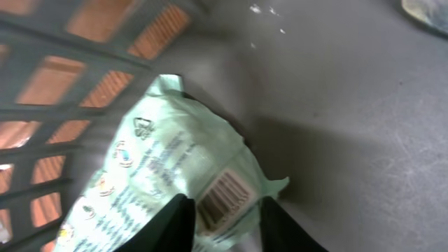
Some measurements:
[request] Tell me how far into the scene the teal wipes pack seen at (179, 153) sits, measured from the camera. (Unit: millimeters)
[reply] 93 millimeters
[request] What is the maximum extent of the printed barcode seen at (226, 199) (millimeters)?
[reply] 22 millimeters
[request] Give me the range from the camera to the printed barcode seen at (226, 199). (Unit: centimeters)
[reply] 8.7 centimeters
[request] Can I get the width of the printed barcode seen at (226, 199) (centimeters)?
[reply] 1.5 centimeters
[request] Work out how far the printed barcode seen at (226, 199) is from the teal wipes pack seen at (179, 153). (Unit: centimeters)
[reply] 2.6 centimeters
